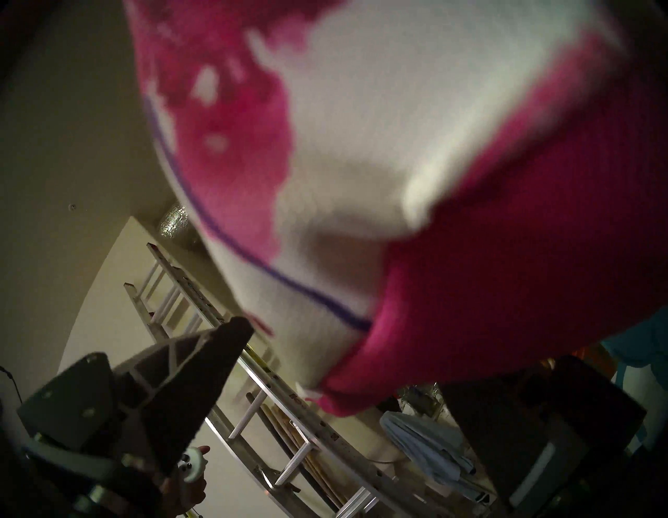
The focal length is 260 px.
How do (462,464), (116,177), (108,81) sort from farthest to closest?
(116,177)
(108,81)
(462,464)

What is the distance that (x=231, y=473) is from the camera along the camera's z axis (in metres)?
1.24

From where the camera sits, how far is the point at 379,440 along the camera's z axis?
117.8cm

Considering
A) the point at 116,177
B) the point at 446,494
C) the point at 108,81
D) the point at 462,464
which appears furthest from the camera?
the point at 116,177

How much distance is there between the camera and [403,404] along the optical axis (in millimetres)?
1315

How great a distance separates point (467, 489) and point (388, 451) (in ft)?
1.35

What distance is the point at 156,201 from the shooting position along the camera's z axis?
2030 millimetres

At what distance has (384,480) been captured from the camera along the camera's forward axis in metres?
0.86

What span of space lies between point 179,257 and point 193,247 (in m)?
0.40

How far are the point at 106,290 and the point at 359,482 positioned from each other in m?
2.23

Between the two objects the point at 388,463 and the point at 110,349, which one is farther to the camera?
the point at 110,349

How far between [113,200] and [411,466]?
8.532 ft

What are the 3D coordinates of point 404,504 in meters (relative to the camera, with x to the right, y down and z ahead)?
(0.267, 0.909, 0.767)

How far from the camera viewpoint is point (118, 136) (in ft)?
4.87

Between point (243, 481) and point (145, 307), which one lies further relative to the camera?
point (145, 307)

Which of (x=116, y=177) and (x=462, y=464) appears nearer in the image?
(x=462, y=464)

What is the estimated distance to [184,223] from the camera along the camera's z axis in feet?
6.72

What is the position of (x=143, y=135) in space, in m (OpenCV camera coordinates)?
(-1.388, -0.892, 1.635)

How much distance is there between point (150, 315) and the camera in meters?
1.62

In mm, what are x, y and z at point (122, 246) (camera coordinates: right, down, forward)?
(-1699, -91, 1841)

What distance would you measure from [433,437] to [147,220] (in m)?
2.53

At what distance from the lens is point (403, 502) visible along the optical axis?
77.5 cm

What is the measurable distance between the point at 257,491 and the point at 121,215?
7.115 ft
